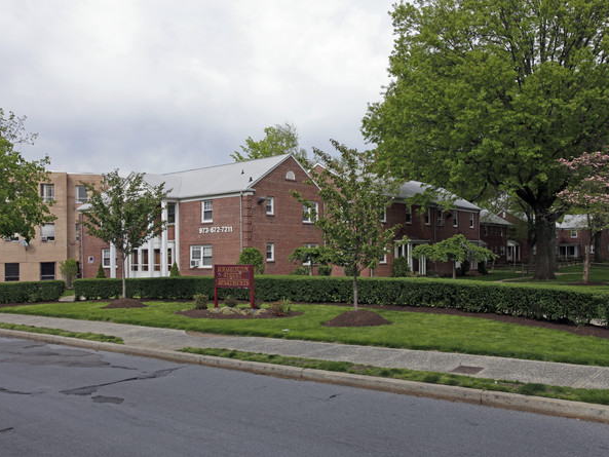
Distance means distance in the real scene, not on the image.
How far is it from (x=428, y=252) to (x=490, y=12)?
13.7 m

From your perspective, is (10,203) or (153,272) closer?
(10,203)

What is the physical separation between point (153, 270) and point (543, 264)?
26269 millimetres

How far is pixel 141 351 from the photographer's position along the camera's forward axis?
11.7 metres

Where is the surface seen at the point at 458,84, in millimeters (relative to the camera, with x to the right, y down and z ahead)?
(7767, -7246, 26056)

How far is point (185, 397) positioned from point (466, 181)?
25567 mm

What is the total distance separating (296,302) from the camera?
21.6 meters

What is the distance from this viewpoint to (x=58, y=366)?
10.6m

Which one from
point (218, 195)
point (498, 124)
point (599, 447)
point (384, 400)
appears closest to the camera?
point (599, 447)

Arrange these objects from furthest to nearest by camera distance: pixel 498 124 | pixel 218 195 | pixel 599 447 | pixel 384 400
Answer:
pixel 218 195, pixel 498 124, pixel 384 400, pixel 599 447

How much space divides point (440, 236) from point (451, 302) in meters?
28.3

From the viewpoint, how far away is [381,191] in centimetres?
1568

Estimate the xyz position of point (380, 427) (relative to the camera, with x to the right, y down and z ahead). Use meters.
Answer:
(0.93, 2.44, 6.35)

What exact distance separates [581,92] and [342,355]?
814 inches

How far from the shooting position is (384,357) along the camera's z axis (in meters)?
9.95

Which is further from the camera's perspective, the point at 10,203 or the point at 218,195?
the point at 218,195

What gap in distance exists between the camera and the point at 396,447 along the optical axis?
5.66 metres

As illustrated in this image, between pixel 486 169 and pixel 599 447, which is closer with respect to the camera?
pixel 599 447

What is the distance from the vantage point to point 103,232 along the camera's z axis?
21750mm

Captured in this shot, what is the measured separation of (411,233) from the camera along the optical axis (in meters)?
41.1

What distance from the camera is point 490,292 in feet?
52.3

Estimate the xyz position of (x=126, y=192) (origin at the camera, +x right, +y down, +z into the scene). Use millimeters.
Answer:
(-7580, -1534, 22226)

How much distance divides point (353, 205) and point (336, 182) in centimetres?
87
